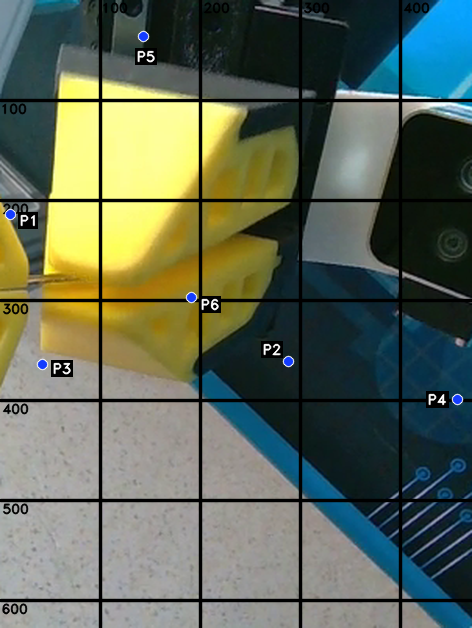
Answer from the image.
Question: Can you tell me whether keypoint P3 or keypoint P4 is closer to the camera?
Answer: Keypoint P3.

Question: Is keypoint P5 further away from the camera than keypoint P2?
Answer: No.

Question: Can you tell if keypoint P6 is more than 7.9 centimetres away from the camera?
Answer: Yes.

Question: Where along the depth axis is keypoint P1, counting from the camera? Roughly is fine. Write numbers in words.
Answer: Seventy-two centimetres.

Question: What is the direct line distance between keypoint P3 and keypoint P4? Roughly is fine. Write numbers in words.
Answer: Forty-seven centimetres.

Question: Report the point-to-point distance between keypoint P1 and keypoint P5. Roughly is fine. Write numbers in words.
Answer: Sixty-two centimetres.

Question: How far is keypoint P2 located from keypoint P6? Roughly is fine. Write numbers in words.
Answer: Sixty-seven centimetres.

